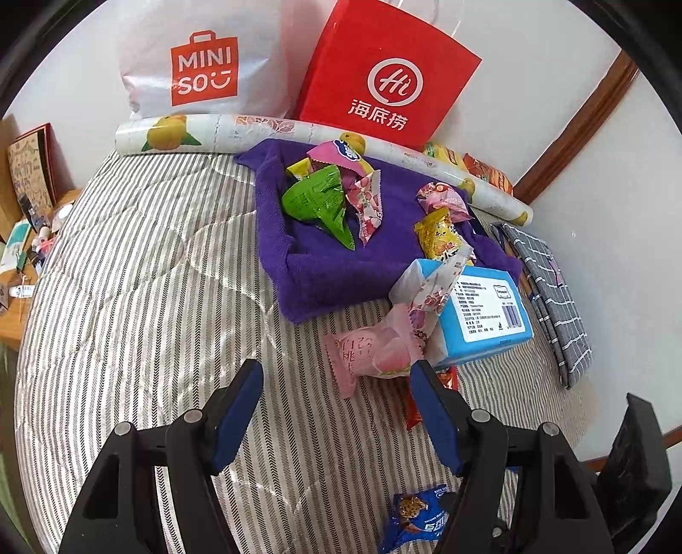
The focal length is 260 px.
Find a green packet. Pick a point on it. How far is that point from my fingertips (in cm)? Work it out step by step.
Where the fingertips would meet: pixel (335, 364), depth: about 13.1 cm
Green packet: pixel (313, 199), depth: about 23.1 cm
Ahead = object depth - fingertip depth = 23.1 - 13.1 = 10.0 cm
Right of the fingertips: about -2.0 cm
Down from the fingertips: about -12.5 cm
Distance = sqrt(ahead^2 + right^2 + down^2) = sqrt(10.0^2 + (-2.0)^2 + (-12.5)^2) = 16.1 cm
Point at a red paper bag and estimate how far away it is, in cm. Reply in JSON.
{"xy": [387, 76], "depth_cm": 26.8}
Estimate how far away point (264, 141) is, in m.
0.277
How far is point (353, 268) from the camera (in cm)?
21.0
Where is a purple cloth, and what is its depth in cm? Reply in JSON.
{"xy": [318, 278], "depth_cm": 19.8}
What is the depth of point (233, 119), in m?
0.253
